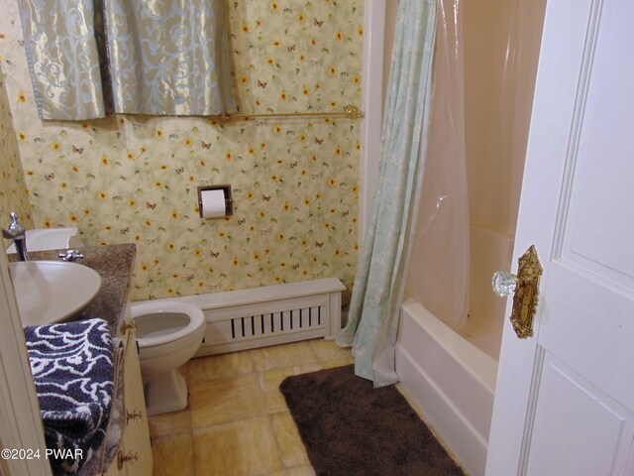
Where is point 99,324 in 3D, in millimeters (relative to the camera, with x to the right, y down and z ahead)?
(-433, 173, 891)

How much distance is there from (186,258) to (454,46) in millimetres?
1620

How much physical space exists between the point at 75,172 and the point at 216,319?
0.99 m

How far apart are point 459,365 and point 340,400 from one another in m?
0.62

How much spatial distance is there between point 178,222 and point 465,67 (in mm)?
1744

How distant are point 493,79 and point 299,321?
1.73 metres

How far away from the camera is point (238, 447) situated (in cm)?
182

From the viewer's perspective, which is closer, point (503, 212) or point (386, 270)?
point (386, 270)

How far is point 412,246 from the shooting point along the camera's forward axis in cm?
207

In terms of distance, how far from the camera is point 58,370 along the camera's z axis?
75cm

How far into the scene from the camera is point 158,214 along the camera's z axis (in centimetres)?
226

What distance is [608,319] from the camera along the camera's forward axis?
687 millimetres

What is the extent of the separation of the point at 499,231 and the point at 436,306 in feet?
2.06

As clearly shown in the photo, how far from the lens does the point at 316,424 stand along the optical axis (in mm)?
1917

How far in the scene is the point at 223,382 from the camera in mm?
2213

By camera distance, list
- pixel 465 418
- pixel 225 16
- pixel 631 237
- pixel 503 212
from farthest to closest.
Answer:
pixel 503 212 > pixel 225 16 > pixel 465 418 > pixel 631 237

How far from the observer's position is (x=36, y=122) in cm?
198

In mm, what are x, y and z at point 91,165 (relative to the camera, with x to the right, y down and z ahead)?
(-1063, -343, 2107)

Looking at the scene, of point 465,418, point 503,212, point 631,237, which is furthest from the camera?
point 503,212

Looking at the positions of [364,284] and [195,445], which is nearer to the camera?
[195,445]

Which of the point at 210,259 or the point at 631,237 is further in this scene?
the point at 210,259

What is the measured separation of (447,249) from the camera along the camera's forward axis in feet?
6.84

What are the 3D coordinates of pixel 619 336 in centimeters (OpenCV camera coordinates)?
(45, 15, 67)
